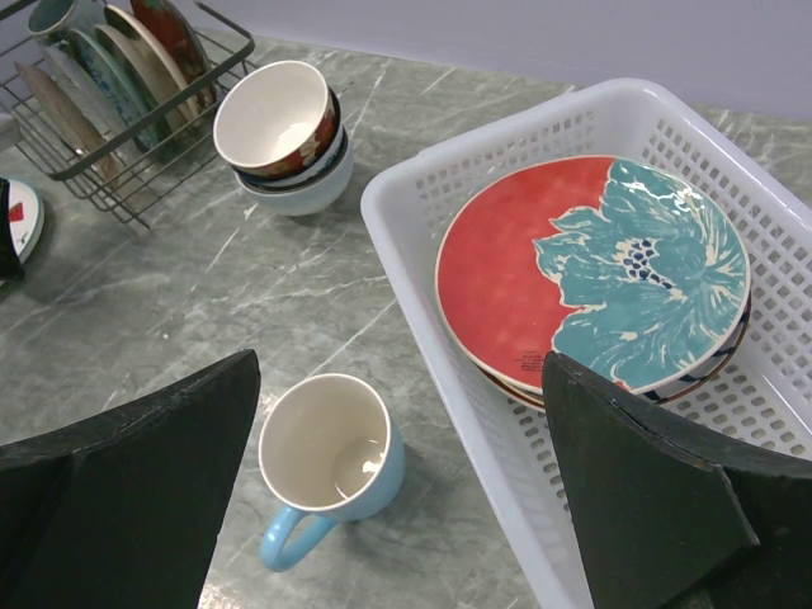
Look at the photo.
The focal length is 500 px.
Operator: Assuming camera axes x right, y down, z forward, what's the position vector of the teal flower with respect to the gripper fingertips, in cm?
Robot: (17.5, -4.4, 21.1)
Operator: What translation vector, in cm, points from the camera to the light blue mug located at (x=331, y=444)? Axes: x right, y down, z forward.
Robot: (-6.2, 10.5, 36.8)
